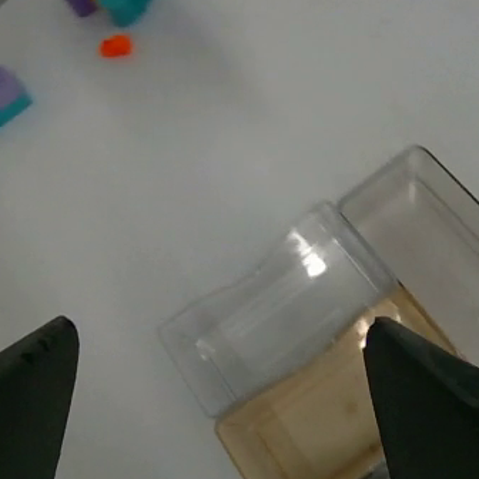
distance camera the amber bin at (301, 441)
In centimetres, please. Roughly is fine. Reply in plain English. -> Approximately 42 centimetres.
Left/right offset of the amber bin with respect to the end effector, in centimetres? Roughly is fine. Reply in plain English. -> Estimate: 6 centimetres to the right.
